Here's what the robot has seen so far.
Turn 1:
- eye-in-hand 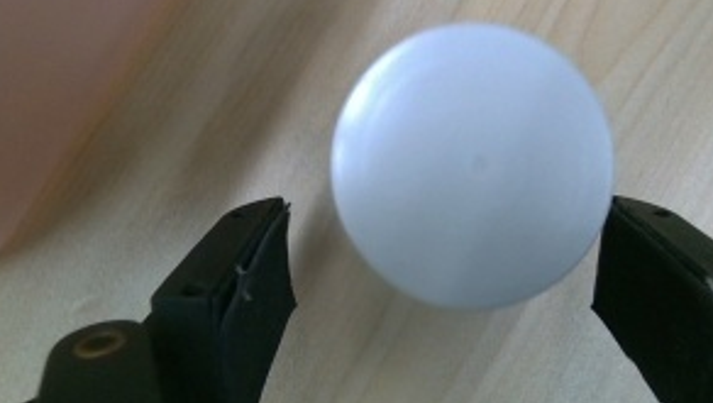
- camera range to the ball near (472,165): 7.3 cm
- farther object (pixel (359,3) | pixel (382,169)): pixel (359,3)
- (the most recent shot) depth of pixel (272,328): 9.1 cm
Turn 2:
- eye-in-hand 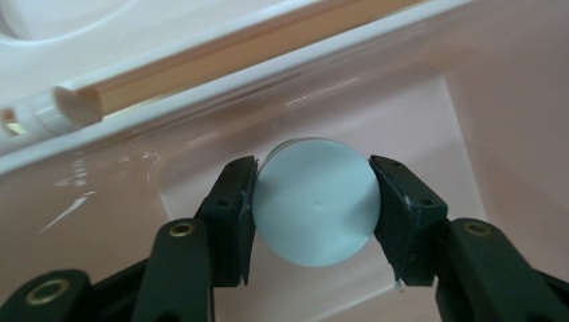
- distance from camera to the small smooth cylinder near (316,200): 8.2 cm
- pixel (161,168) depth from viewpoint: 18.1 cm
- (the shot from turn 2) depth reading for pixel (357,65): 18.6 cm
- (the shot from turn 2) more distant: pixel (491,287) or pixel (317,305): pixel (317,305)
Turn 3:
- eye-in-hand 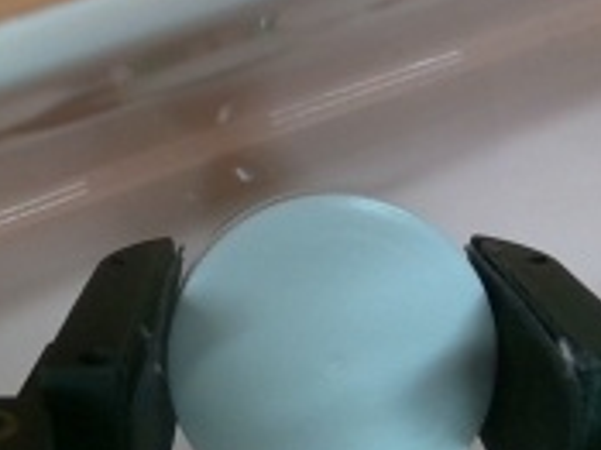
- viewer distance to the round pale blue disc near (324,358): 8.2 cm
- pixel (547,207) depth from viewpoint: 17.5 cm
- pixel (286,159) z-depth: 16.3 cm
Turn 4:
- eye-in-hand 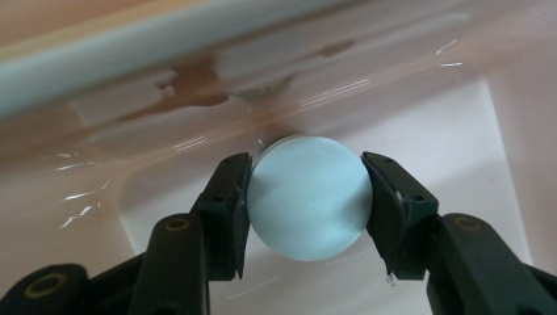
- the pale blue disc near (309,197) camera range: 8.2 cm
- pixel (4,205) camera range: 13.5 cm
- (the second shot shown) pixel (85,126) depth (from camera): 5.9 cm
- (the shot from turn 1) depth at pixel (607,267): 9.1 cm
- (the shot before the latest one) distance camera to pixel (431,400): 8.4 cm
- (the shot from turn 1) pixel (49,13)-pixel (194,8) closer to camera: pixel (49,13)
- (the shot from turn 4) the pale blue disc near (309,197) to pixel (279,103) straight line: 7.1 cm
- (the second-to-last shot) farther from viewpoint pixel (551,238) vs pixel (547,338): pixel (551,238)
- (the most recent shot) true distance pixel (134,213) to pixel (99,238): 2.2 cm
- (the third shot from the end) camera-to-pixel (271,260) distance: 19.7 cm
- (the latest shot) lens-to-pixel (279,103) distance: 14.1 cm
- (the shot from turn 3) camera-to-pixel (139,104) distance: 15.4 cm
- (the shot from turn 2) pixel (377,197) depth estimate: 8.6 cm
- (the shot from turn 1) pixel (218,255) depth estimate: 7.9 cm
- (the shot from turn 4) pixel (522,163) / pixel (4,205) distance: 26.1 cm
